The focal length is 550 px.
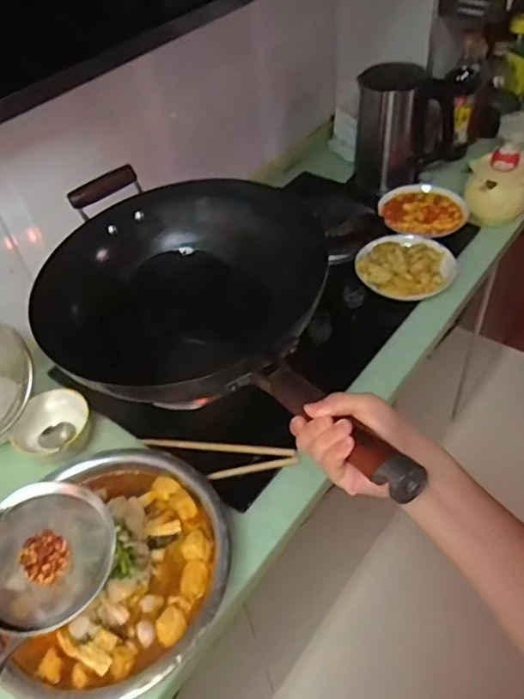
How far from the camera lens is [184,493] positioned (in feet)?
2.271

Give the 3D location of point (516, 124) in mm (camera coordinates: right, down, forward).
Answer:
(570, -504, 1232)

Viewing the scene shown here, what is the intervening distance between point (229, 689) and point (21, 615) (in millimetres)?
1039

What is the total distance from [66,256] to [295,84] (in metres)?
0.921

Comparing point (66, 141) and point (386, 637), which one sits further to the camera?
point (386, 637)

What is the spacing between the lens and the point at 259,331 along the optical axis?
2.356ft

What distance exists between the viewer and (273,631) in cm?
141.4

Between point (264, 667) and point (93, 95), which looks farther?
point (264, 667)

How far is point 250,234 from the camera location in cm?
68.2

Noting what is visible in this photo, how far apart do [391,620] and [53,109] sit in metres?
1.344

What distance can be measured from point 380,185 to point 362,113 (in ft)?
0.569

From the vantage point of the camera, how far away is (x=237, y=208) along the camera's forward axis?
0.671 meters

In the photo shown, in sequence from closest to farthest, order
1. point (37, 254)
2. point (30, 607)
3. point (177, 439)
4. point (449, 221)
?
point (30, 607) → point (177, 439) → point (37, 254) → point (449, 221)

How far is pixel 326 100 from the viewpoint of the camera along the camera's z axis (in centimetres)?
138.2

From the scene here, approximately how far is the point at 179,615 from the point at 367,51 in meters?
1.248

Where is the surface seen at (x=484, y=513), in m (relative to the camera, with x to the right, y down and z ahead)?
(0.169, 0.125, 0.418)

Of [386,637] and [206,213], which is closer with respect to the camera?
[206,213]

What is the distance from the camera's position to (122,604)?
2.005 feet

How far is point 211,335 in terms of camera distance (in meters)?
0.724

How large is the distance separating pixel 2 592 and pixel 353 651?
111.4 centimetres

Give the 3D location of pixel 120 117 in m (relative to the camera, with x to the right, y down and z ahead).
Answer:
(-0.248, -0.408, 0.968)

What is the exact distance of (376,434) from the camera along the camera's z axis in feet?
1.411

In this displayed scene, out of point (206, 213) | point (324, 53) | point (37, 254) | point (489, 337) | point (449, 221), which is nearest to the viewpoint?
point (206, 213)
